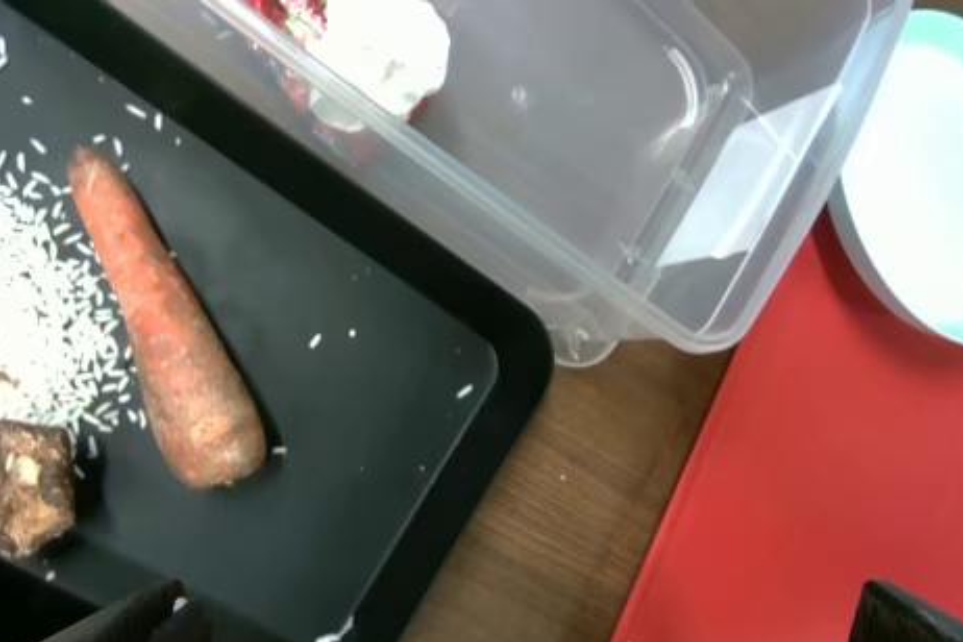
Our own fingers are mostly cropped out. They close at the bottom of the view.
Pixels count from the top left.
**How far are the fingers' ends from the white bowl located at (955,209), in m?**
0.405 m.

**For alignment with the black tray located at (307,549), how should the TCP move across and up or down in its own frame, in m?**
Left by 0.088 m, down by 0.109 m.

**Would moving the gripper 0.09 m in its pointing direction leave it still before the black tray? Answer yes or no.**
Yes.

